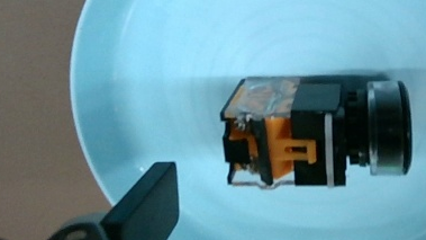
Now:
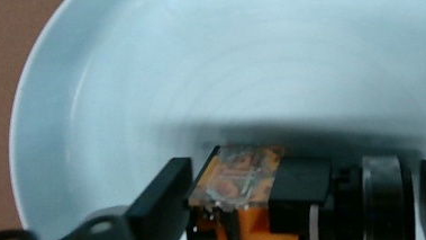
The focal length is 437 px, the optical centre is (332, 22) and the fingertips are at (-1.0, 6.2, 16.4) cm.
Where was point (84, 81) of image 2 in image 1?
[129, 26]
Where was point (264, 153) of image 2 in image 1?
[284, 83]
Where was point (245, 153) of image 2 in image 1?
[267, 83]
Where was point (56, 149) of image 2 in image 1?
[109, 92]
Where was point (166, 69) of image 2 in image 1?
[198, 13]
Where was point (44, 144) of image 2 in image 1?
[99, 86]
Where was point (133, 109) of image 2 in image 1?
[171, 49]
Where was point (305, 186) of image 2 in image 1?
[321, 100]
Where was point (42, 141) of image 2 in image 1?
[97, 83]
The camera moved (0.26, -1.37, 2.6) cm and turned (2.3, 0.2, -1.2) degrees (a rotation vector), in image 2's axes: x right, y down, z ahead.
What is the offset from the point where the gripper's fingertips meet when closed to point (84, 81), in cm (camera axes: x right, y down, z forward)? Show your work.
Match in image 1: (129, 26)
Lens distortion: small
Corrected for the turn = (129, 26) rotated by (-2.3, -0.2, 1.2) degrees = (127, 39)
Shift in x = 127 - 84 = 43 px
Pixels from centre = 127 - 332 = -205 px
Depth = (focal length * move right - pixels from centre * move ahead) / shift = (437 * 0.26 - (-205) * 2.6) / 43 = (113.62 - (-533)) / 43 = 646.62 / 43 = 15.0 cm
Right of the camera = (x - centre x) * depth / focal length = (84 - 332) * 15.0 / 437 = -8.5 cm
Down from the camera = (y - centre y) * depth / focal length = (81 - 22) * 15.0 / 437 = 2.0 cm
From the fingertips = (right, down, depth) - fingertips = (-8.5, 2.0, 15.0) - (-1.0, 6.2, 16.4) = (-7.5, -4.2, -1.4) cm
Would the fingertips close on that exact spot? no
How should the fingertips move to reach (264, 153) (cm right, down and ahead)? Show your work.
Match in image 1: (284, 83)
Lens distortion: small
Corrected for the turn = (284, 83) rotated by (-2.3, -0.2, 1.2) degrees = (281, 100)
Shift in y = 100 - 153 = -53 px
Pixels from centre = 100 - 22 = 78 px
Depth = (focal length * move down - pixels from centre * move ahead) / shift = (437 * (-1.37) - 78 * 2.6) / (-53) = (-598.69 - 202.8) / (-53) = -801.49 / (-53) = 15.1 cm
Right of the camera = (x - centre x) * depth / focal length = (264 - 332) * 15.1 / 437 = -2.3 cm
Down from the camera = (y - centre y) * depth / focal length = (153 - 22) * 15.1 / 437 = 4.5 cm
From the fingertips = (right, down, depth) - fingertips = (-2.3, 4.5, 15.1) - (-1.0, 6.2, 16.4) = (-1.3, -1.7, -1.3) cm
Would the fingertips close on that exact spot? no
